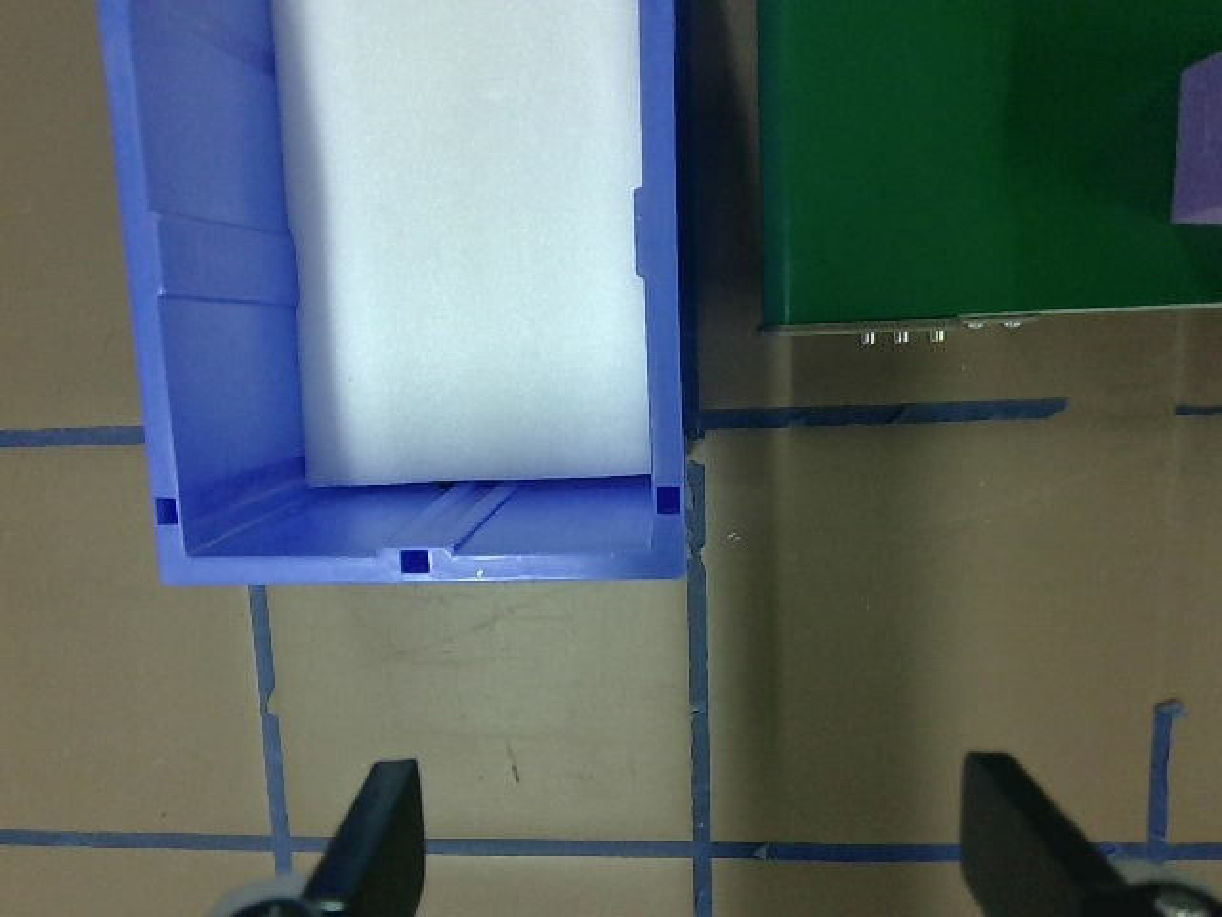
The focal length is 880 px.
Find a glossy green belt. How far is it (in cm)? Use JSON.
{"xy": [969, 153], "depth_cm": 35.5}
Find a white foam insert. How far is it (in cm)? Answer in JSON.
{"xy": [464, 132], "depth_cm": 41.0}
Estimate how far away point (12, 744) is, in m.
0.520
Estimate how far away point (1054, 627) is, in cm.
45.3
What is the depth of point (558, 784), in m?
0.492
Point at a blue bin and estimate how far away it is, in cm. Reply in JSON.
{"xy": [239, 516], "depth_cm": 37.5}
